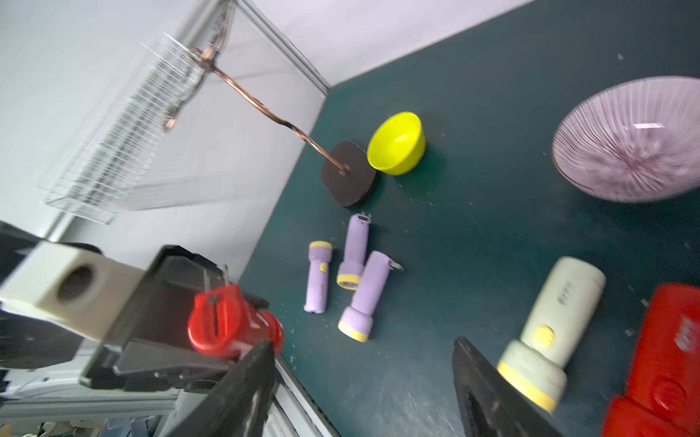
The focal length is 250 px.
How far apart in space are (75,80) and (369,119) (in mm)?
660

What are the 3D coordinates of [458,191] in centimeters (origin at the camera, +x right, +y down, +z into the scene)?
(15.0, -3.1, 37.0)

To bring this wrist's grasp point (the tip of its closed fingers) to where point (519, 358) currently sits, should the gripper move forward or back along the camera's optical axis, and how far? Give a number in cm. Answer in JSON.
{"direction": "forward", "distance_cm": 11.8}

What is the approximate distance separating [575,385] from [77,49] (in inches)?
39.16

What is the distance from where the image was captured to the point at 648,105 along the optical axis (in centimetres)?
23.8

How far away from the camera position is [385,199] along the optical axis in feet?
1.529

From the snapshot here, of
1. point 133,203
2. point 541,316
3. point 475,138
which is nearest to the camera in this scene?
point 541,316

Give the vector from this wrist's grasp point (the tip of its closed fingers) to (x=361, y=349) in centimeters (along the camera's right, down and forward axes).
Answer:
(0.4, 13.8, 27.0)

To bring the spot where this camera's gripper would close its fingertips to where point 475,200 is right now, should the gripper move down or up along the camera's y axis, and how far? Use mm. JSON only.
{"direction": "up", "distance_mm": 68}

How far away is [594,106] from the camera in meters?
0.250

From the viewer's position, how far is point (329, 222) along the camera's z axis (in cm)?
55.1

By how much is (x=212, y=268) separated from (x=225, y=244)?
0.599 m

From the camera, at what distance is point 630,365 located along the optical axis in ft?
0.654

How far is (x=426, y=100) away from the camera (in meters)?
0.506

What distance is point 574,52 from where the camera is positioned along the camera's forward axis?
1.126 ft

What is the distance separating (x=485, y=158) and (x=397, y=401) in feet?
1.082

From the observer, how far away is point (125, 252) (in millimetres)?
602

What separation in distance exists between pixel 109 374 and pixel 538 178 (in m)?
0.437

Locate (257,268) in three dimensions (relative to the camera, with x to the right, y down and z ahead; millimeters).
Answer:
(-282, 143, 681)

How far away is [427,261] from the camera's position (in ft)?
1.168

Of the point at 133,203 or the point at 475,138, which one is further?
the point at 133,203

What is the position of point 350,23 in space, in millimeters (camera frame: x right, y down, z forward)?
(-22, -472, 651)

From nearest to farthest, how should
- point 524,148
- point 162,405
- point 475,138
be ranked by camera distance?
point 524,148, point 475,138, point 162,405

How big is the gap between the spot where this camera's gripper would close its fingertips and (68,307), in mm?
195

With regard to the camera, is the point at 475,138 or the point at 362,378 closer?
the point at 362,378

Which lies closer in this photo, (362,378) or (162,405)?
(362,378)

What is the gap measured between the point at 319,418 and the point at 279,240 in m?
0.397
